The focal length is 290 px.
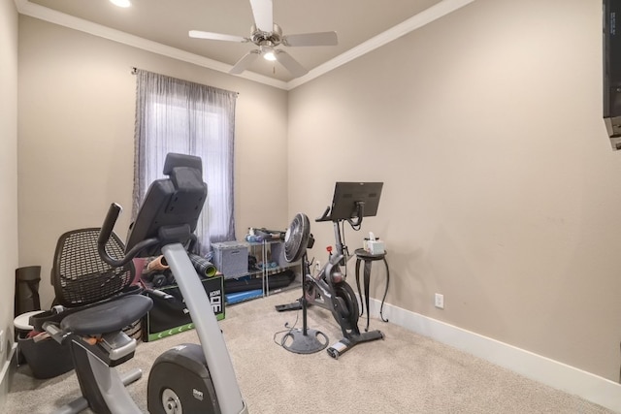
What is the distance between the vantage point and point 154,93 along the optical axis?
3.18 m

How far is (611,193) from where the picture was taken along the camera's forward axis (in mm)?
1787

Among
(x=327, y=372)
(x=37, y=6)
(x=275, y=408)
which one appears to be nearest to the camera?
(x=275, y=408)

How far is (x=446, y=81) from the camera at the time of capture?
2.56 metres

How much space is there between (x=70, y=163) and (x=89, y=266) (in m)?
1.49

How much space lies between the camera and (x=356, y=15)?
106 inches

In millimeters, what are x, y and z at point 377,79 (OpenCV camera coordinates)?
(731, -1378, 3135)

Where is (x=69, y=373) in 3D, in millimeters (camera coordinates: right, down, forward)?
(-1788, 1238, 2145)

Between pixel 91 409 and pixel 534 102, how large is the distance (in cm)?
357

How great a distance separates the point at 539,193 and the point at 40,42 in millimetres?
4312

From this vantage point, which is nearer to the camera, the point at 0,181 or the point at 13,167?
the point at 0,181

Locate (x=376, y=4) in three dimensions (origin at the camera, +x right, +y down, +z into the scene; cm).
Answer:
(58, -177, 253)

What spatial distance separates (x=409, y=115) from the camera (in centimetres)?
285

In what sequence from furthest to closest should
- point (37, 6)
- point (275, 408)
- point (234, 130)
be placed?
point (234, 130)
point (37, 6)
point (275, 408)

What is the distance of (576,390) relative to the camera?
1898 millimetres

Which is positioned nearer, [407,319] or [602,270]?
[602,270]

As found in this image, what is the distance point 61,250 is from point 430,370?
2.64 meters

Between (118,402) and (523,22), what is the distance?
3599 mm

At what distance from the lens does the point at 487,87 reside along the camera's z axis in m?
2.30

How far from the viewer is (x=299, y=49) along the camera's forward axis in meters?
3.33

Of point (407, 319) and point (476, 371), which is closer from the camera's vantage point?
point (476, 371)

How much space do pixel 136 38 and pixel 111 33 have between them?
0.22m

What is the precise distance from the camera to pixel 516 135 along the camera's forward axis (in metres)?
2.16
